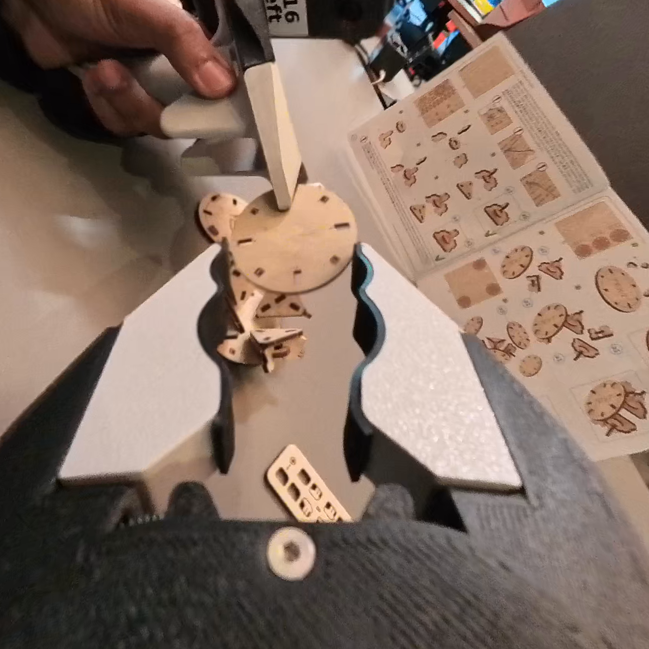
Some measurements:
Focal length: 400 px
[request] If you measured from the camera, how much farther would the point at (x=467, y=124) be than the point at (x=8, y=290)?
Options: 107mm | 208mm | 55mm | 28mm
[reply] 208mm
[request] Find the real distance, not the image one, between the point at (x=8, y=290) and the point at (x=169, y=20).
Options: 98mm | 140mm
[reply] 140mm
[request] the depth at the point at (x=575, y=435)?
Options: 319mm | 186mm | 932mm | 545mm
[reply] 319mm
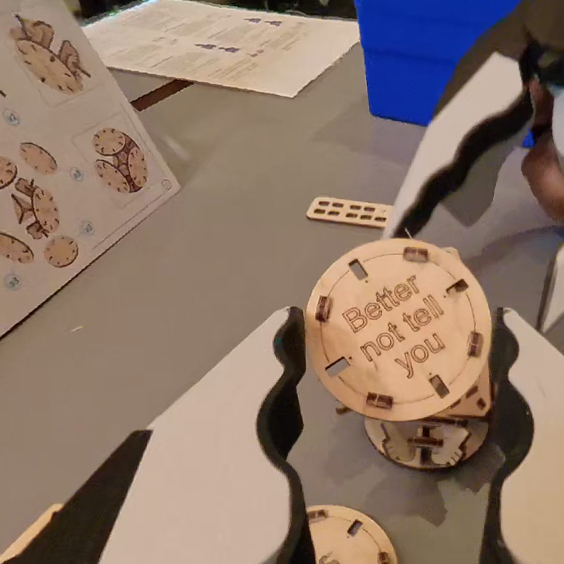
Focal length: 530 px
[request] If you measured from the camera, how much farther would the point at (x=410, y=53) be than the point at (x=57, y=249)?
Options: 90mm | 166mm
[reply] 90mm
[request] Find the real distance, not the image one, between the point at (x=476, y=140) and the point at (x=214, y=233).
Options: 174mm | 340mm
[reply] 174mm
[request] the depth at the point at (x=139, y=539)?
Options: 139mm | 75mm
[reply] 75mm
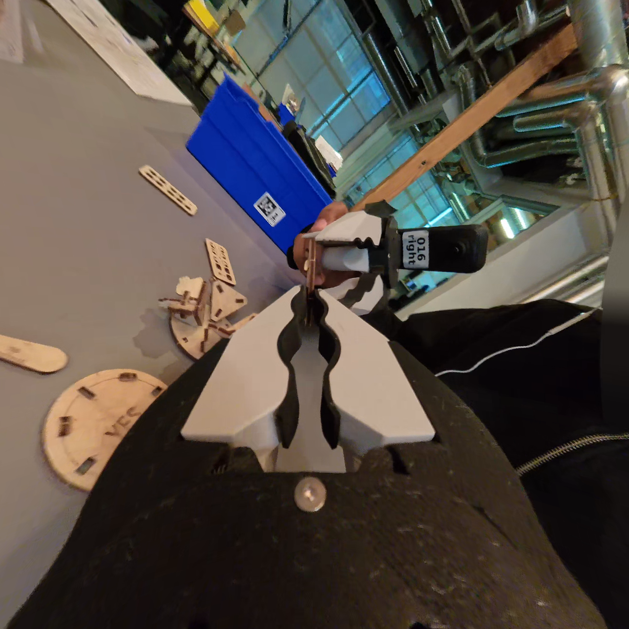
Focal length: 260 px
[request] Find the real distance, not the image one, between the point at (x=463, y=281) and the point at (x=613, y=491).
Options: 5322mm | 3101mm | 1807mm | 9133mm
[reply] 3101mm
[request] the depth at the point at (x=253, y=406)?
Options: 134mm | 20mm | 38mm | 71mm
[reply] 71mm
